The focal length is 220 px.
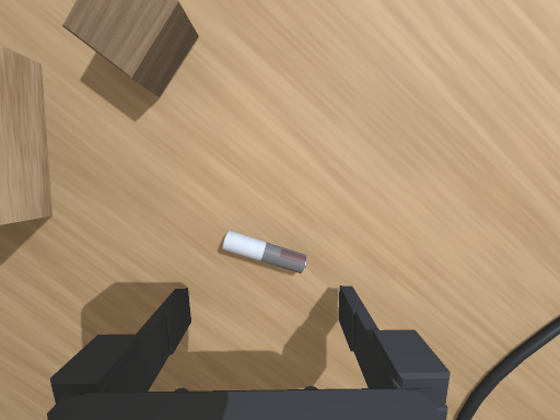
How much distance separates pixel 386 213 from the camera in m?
0.121

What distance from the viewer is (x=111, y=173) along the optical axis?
0.117 metres

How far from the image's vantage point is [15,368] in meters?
0.135

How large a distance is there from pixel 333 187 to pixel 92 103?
0.131 meters

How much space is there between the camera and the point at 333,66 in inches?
4.30

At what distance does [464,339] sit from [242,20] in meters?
0.215

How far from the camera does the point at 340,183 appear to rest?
0.388 feet

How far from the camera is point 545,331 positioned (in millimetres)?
128

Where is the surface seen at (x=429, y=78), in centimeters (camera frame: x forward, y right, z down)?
(11.0, 7.5, -6.6)

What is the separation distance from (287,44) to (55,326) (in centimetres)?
20.4

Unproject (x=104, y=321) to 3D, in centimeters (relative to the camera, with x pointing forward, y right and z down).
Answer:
(13.0, -10.4, 6.6)

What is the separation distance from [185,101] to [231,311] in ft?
0.386

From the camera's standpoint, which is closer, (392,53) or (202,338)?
(392,53)

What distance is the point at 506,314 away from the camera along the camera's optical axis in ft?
0.428

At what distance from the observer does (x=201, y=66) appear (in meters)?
0.109

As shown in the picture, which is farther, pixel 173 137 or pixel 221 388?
pixel 221 388

